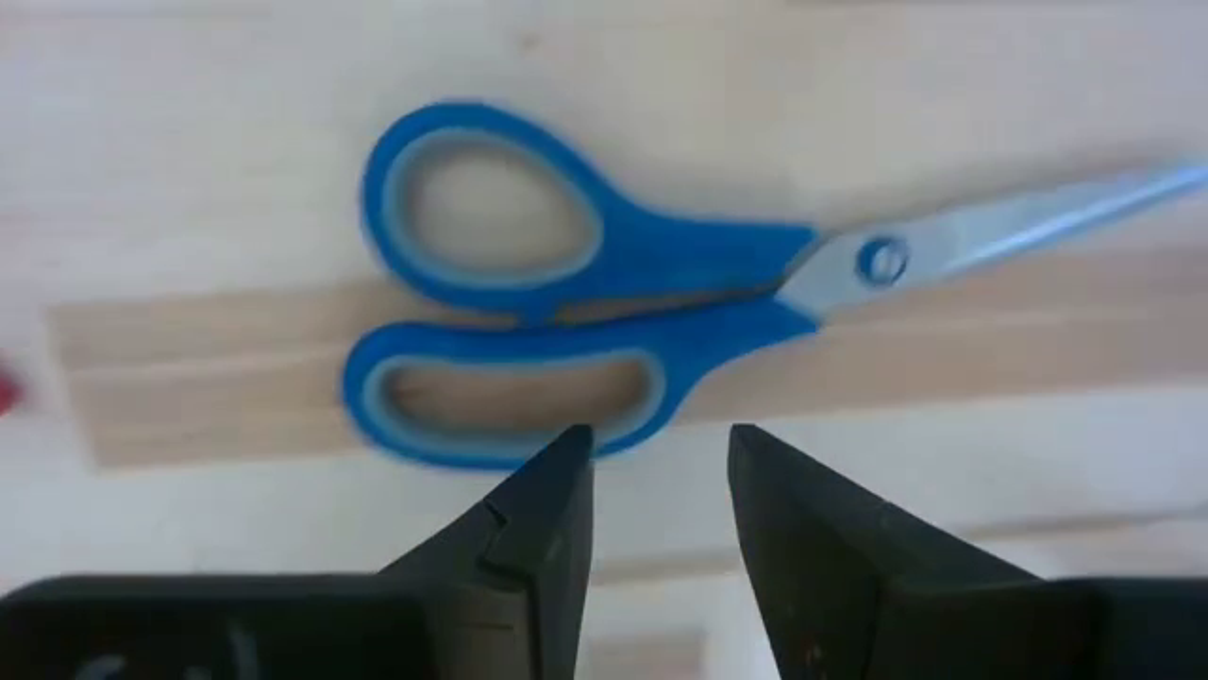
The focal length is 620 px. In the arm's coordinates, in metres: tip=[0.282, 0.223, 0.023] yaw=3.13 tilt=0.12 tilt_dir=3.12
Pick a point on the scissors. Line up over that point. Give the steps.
Scissors: at (661, 254)
Going straight down, the gripper lands at: (636, 377)
Offset right in the picture ≈ 0.005 m
Offset up in the picture ≈ 0.028 m
Picture right, in the arm's axes = (cos(yaw), sin(yaw)) = (cos(3.13), sin(3.13)) = (-1.000, 0.012)
Picture up, in the arm's axes = (-sin(yaw), cos(yaw)) = (-0.012, -1.000)
Move = offset right × picture right + offset up × picture up = 0.005 × (-1.000, 0.012) + 0.028 × (-0.012, -1.000) = (-0.005, -0.028) m
Target = tip + move = (0.282, 0.223) + (-0.005, -0.028) = (0.277, 0.195) m
Distance to move = √((-0.005)² + (-0.028)²) = 0.028 m
Already lined up (within 0.02 m)? 0.028 ≥ 0.02, so no
